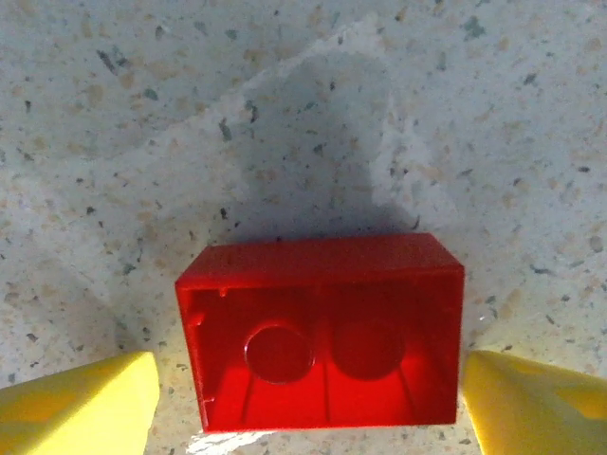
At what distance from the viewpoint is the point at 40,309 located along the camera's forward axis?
90 mm

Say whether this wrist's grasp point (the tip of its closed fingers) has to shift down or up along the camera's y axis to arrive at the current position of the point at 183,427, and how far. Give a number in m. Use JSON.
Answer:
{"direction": "down", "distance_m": 0.019}

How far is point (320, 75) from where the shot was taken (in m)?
0.073

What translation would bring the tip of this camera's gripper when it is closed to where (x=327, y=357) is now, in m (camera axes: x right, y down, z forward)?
(0.003, -0.010, -0.022)

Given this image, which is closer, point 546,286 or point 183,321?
point 183,321

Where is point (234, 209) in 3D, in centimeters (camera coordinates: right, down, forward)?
(-1.5, -0.5, 8.1)

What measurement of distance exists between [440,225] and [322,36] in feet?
0.151

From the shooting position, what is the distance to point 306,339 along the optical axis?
6.6 centimetres

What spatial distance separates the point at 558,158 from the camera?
77 millimetres

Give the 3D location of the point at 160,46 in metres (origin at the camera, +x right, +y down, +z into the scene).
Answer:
(-0.028, -0.036, 0.072)

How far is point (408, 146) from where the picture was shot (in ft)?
0.252

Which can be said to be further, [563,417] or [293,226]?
[293,226]

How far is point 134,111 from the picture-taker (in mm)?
76

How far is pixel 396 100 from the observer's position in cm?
7.4

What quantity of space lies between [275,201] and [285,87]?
0.023 m

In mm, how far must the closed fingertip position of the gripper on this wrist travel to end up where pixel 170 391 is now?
37

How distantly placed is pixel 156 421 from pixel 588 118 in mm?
125

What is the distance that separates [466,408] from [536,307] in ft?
0.105

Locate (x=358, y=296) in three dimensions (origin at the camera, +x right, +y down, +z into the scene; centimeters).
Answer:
(1.0, 1.2, 6.7)

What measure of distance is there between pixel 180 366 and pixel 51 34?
78 mm

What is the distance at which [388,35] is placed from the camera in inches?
2.79

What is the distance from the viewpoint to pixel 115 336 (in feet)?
0.300

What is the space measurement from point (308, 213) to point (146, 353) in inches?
2.02

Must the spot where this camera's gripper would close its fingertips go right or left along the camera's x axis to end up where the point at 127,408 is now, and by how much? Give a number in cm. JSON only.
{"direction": "left", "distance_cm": 4.0}

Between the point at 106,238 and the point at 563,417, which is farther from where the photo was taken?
the point at 106,238
